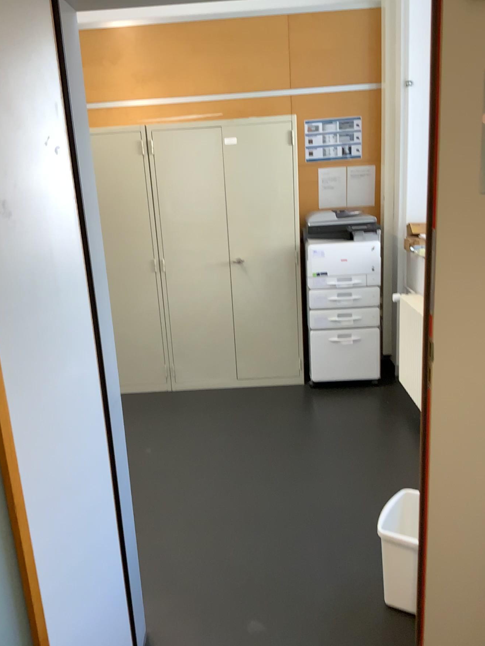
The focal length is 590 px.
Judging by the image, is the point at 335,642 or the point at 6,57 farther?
the point at 335,642

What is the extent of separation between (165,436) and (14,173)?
259 centimetres

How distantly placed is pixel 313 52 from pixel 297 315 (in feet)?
6.26

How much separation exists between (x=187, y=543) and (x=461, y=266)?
1.69 metres

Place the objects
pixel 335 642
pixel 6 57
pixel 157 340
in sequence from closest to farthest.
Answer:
pixel 6 57 → pixel 335 642 → pixel 157 340

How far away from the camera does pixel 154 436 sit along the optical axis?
3.64m

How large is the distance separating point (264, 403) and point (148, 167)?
5.92ft

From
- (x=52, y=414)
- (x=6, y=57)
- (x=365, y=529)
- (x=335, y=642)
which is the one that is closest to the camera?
(x=6, y=57)

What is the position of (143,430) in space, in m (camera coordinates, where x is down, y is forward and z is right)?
(0.69, 3.74, -0.63)

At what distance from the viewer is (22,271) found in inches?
50.8

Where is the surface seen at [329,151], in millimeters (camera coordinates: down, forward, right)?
(-1292, 4411, 657)

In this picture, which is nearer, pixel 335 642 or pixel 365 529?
pixel 335 642

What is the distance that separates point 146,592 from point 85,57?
3659 mm

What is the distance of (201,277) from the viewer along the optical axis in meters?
4.18

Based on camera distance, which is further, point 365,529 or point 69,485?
point 365,529

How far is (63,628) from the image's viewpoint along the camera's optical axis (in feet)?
4.85

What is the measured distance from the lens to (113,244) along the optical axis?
4.16 meters

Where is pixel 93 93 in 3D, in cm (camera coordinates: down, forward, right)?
(-171, 437, -111)

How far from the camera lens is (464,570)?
1.75 metres

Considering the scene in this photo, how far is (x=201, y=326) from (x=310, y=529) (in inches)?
78.7

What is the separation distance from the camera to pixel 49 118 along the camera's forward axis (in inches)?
53.6

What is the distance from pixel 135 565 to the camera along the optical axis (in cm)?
203

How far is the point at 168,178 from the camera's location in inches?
158
